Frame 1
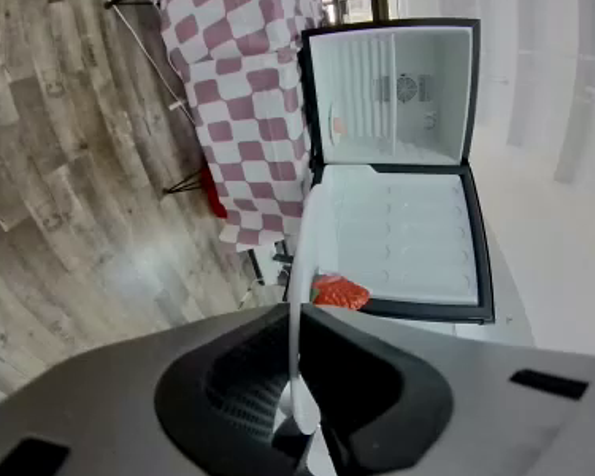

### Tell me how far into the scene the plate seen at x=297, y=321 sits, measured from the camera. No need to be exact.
4 inches

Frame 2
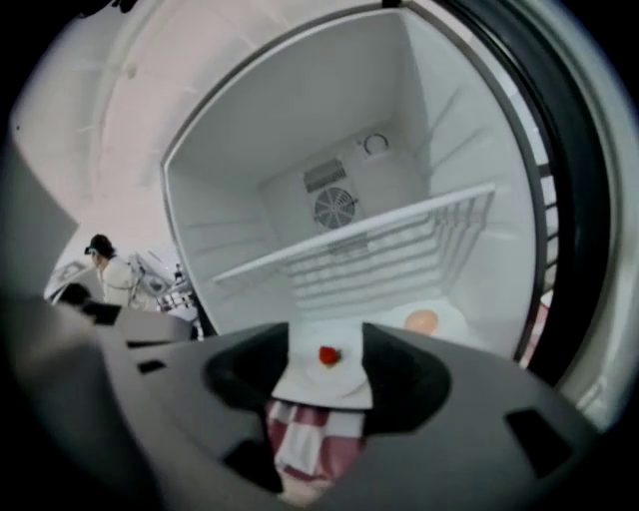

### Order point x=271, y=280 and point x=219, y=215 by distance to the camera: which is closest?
point x=219, y=215

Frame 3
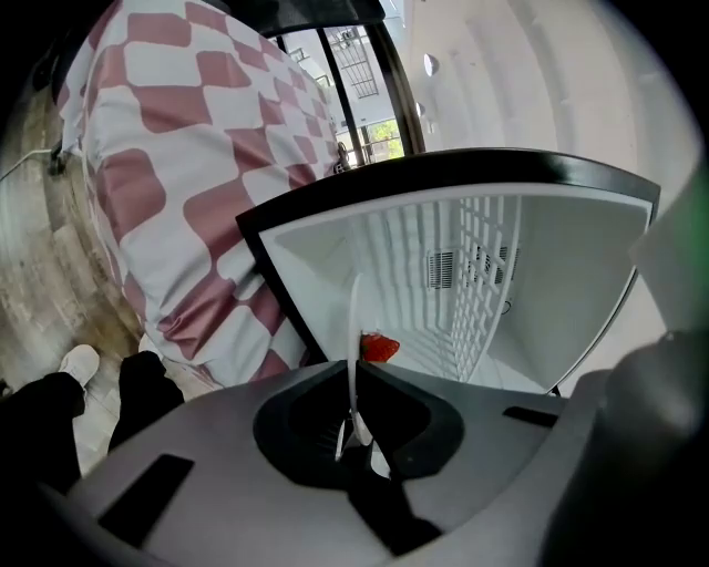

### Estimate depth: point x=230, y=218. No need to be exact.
6 inches

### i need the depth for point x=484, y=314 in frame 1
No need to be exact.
16 inches

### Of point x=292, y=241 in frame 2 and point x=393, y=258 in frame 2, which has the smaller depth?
point x=393, y=258 in frame 2

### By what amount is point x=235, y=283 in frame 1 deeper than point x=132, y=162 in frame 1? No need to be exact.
37 inches

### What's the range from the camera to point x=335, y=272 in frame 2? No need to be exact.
13 inches

